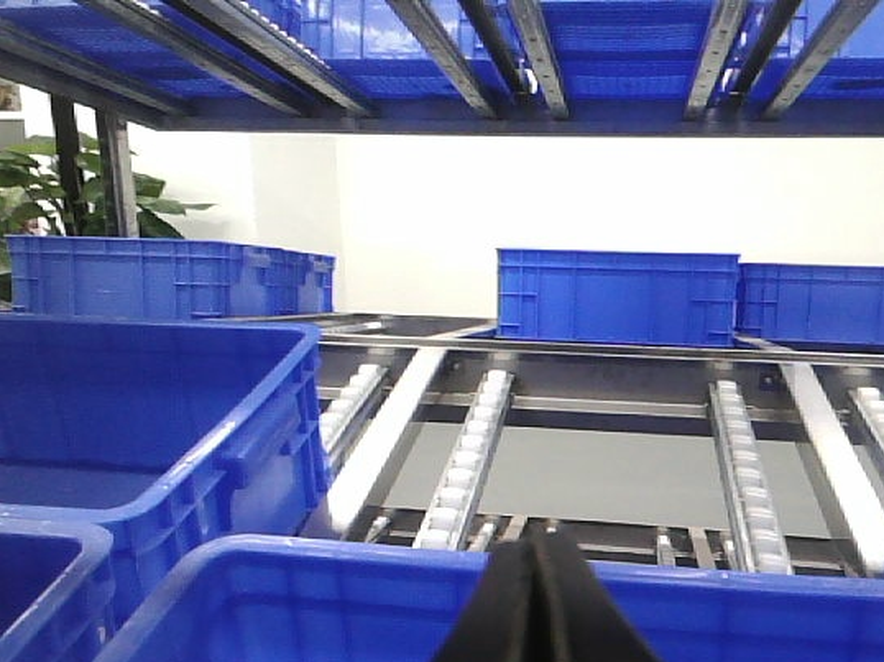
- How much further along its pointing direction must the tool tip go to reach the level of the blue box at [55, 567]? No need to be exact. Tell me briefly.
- 29 centimeters forward.
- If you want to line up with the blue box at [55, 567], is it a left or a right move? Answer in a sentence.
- It's left for the blue box at [55, 567].
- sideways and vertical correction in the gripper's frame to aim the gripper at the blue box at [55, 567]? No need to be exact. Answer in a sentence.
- Go 27 centimeters left and 19 centimeters down.
